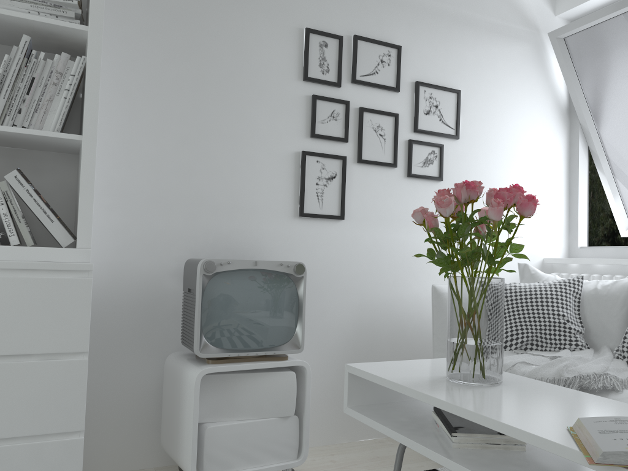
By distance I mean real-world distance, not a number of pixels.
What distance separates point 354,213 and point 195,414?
1.22 m

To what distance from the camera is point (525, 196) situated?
1.53 metres

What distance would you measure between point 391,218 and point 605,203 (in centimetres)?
625

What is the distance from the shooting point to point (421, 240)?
2810mm

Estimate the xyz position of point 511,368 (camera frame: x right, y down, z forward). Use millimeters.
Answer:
(760, 514, 2097)

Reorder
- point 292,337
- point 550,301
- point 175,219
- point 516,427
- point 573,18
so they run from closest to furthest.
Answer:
point 516,427
point 292,337
point 175,219
point 550,301
point 573,18

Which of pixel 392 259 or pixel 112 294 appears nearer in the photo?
pixel 112 294

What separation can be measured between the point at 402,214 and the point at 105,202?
141cm

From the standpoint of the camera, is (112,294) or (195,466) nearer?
(195,466)

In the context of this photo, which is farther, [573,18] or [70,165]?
[573,18]

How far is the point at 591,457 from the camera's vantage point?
970 mm

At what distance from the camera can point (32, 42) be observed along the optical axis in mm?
1973

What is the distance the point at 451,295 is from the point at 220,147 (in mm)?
1236

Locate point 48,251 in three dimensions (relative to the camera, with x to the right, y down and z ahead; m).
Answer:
(-0.87, 0.05, 1.78)

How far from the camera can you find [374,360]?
266 cm

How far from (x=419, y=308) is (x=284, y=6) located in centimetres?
161

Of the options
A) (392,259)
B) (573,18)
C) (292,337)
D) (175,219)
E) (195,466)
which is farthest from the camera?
(573,18)

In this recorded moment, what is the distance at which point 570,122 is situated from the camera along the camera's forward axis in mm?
3322

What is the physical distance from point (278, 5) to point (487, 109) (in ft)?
4.26

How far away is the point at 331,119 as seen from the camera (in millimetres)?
2589

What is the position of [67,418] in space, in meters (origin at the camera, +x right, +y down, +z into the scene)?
(-0.76, 0.56, 1.66)

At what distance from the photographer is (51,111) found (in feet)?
6.06

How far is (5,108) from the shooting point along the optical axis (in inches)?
70.3
